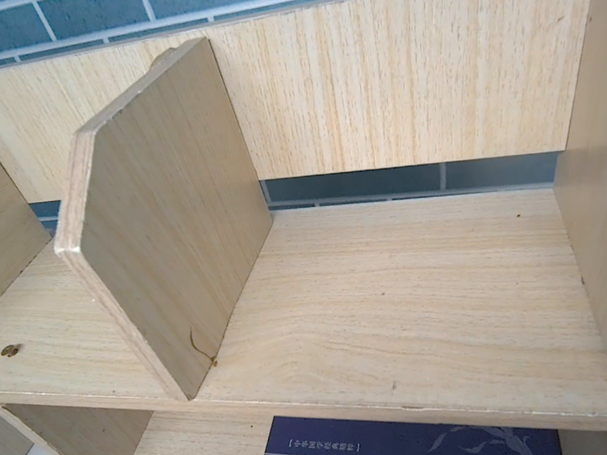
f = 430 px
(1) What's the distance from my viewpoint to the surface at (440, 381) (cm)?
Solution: 18.1cm
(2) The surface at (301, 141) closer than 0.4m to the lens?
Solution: yes
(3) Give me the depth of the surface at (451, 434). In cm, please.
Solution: 26.1cm
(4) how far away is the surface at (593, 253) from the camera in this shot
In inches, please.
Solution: 7.6in
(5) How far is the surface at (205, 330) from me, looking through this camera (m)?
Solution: 0.220m
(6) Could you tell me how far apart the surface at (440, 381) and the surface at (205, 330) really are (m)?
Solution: 0.118m
